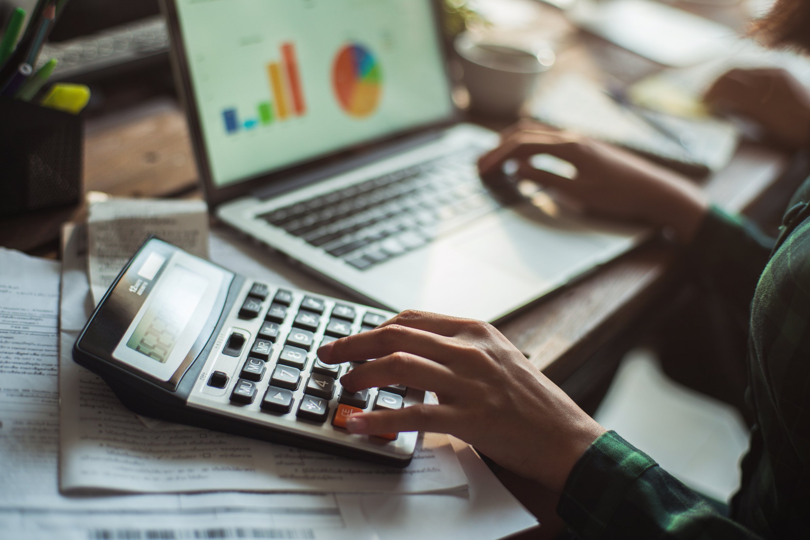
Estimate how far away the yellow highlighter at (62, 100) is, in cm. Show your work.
Opposite edges: (48, 92), (88, 102)
True span across the line of sight ≈ 4.2 cm
Span in the image = √((88 - 48)² + (102 - 92)²) = 41 px
Focal length ≈ 550 px
Depth = focal length × true span / span in the image = 550 × 4.2 / 41 = 56.3 cm
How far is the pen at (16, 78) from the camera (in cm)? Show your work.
Opposite edges: (29, 64), (5, 96)
True span across the line of sight ≈ 3.6 cm
Span in the image = √((29 - 5)² + (96 - 64)²) = 40 px
Depth = focal length × true span / span in the image = 550 × 3.6 / 40 = 49.5 cm
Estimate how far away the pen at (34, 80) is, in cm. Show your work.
Opposite edges: (55, 58), (21, 99)
True span across the line of sight ≈ 5.1 cm
Span in the image = √((55 - 21)² + (99 - 58)²) = 53 px
Depth = focal length × true span / span in the image = 550 × 5.1 / 53 = 52.9 cm
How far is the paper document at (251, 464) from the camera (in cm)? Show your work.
Opposite edges: (59, 464), (463, 466)
True span across the line of sight ≈ 26.0 cm
Span in the image = √((463 - 59)² + (466 - 464)²) = 404 px
Depth = focal length × true span / span in the image = 550 × 26.0 / 404 = 35.4 cm
